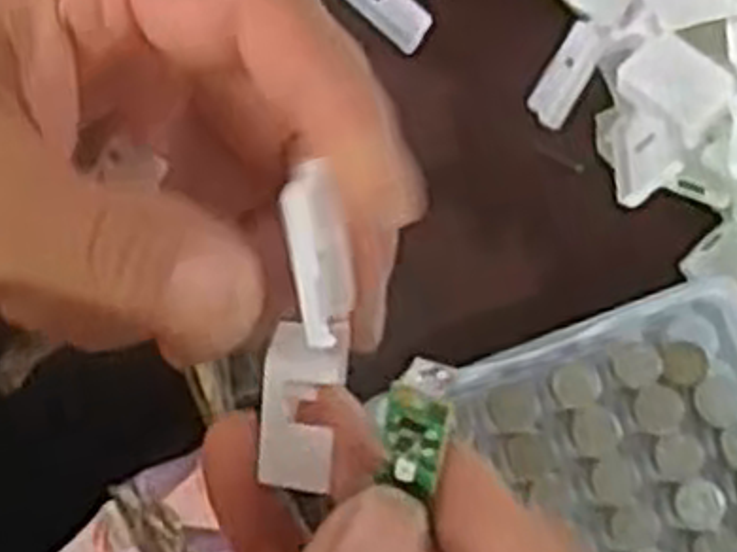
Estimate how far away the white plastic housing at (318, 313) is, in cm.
22.5
